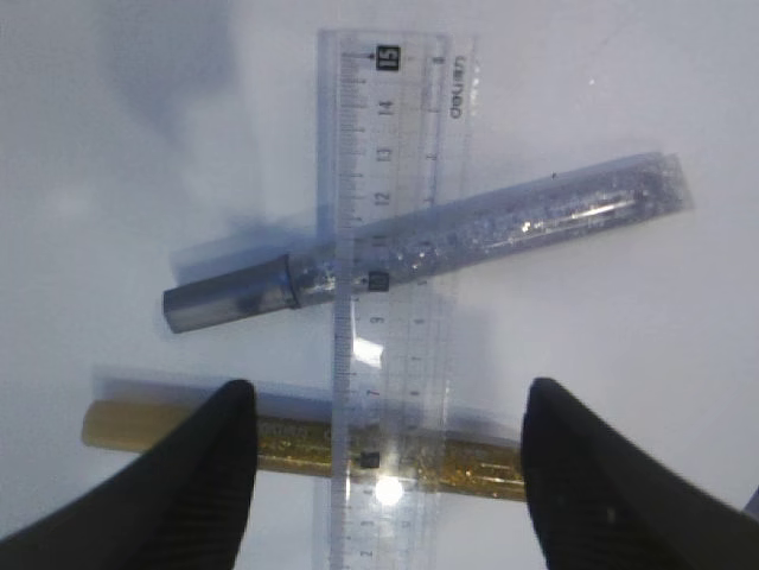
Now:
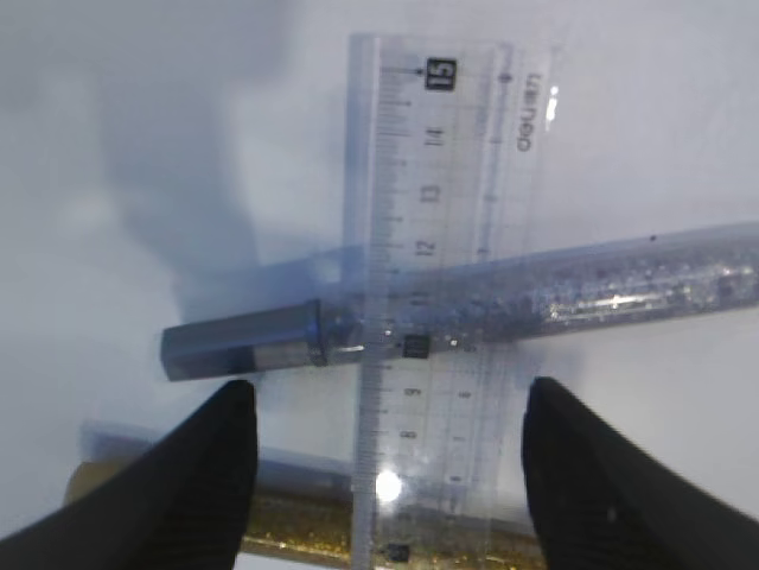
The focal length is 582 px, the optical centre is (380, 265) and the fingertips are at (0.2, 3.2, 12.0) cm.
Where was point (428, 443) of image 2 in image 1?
[391, 364]
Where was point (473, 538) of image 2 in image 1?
[431, 444]
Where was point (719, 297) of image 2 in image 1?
[602, 218]
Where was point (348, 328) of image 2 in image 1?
[313, 275]
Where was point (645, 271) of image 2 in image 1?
[544, 203]
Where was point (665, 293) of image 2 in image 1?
[561, 219]
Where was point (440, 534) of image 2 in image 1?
[404, 442]
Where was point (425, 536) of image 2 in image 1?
[392, 444]
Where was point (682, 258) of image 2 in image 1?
[572, 190]
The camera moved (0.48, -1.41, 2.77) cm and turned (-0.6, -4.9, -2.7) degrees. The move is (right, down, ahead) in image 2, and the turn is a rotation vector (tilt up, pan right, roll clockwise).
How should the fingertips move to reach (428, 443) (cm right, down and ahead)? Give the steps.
In image 1: (391, 364)
Lens distortion: small
Corrected for the turn = (391, 364) rotated by (0.6, 4.9, 2.7) degrees = (436, 360)
Shift in y = 360 - 443 = -83 px
Pixels from centre = 360 - 265 = 95 px
Depth = (focal length * move down - pixels from centre * move ahead) / shift = (582 * (-1.41) - 95 * 2.77) / (-83) = (-820.62 - 263.15) / (-83) = -1083.77 / (-83) = 13.1 cm
Right of the camera = (x - centre x) * depth / focal length = (428 - 380) * 13.1 / 582 = 1.1 cm
Down from the camera = (y - centre y) * depth / focal length = (443 - 265) * 13.1 / 582 = 4.0 cm
Offset = (right, down, depth) - fingertips = (1.1, 4.0, 13.1) - (0.2, 3.2, 12.0) = (0.9, 0.8, 1.1) cm
Between the fingers? maybe
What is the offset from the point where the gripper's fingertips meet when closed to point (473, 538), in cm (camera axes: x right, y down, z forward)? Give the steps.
In image 1: (431, 444)
Lens distortion: small
Corrected for the turn = (431, 444) rotated by (0.6, 4.9, 2.7) degrees = (473, 443)
Shift in y = 443 - 538 = -95 px
Pixels from centre = 443 - 265 = 178 px
Depth = (focal length * move down - pixels from centre * move ahead) / shift = (582 * (-1.41) - 178 * 2.77) / (-95) = (-820.62 - 493.06) / (-95) = -1313.68 / (-95) = 13.8 cm
Right of the camera = (x - centre x) * depth / focal length = (473 - 380) * 13.8 / 582 = 2.2 cm
Down from the camera = (y - centre y) * depth / focal length = (538 - 265) * 13.8 / 582 = 6.5 cm
Offset = (right, down, depth) - fingertips = (2.2, 6.5, 13.8) - (0.2, 3.2, 12.0) = (2.0, 3.3, 1.8) cm
Between the fingers? no
